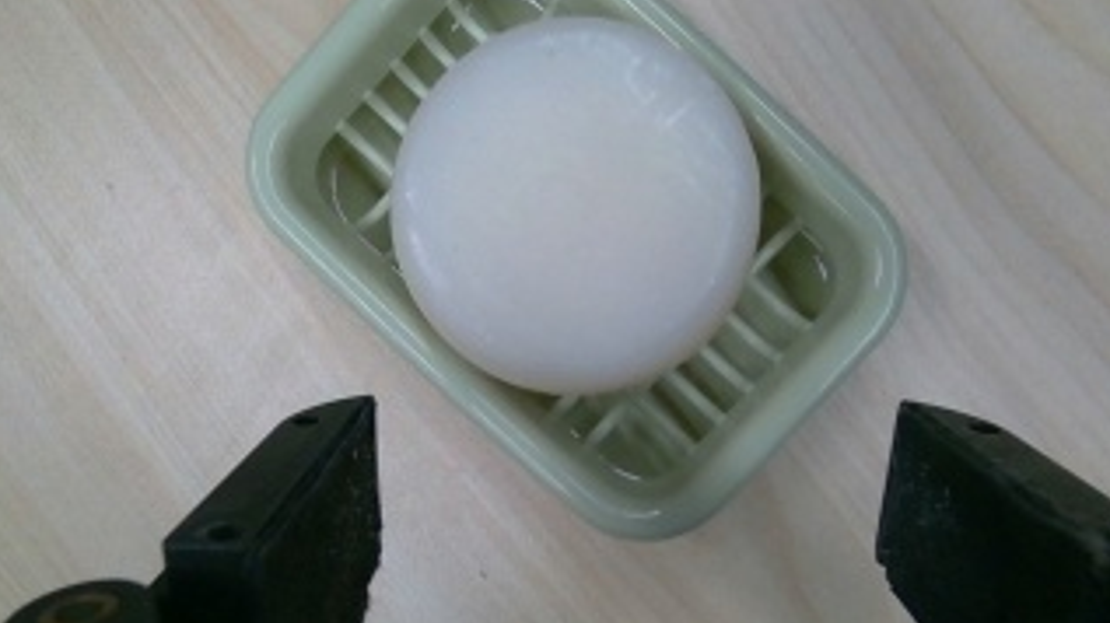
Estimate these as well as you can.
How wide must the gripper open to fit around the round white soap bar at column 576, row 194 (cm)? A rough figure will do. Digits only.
6

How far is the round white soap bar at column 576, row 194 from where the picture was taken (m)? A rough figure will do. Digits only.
0.13

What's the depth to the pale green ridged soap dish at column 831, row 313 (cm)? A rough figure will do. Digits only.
15

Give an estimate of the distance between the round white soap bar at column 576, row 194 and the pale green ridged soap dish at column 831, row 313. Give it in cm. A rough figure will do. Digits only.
6

